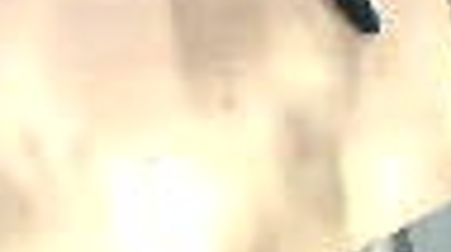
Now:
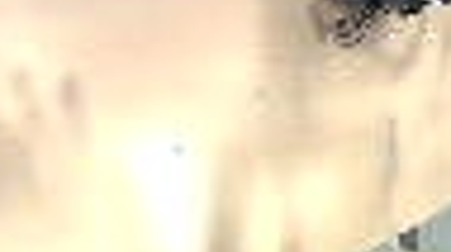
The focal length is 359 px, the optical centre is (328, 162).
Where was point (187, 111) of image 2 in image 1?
[158, 127]
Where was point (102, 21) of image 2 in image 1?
[81, 49]
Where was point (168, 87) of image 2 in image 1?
[141, 106]
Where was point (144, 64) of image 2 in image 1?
[119, 86]
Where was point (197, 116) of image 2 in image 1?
[167, 131]
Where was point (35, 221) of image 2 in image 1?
[22, 225]
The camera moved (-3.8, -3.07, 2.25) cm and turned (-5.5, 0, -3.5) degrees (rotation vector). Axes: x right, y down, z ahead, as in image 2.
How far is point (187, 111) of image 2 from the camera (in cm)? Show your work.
In image 1: (158, 127)
Lens distortion: too large to triangulate
Estimated depth ≈ 30.4 cm
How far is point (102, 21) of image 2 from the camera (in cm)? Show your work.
In image 1: (81, 49)
Lens distortion: too large to triangulate
Estimated depth ≈ 25.1 cm
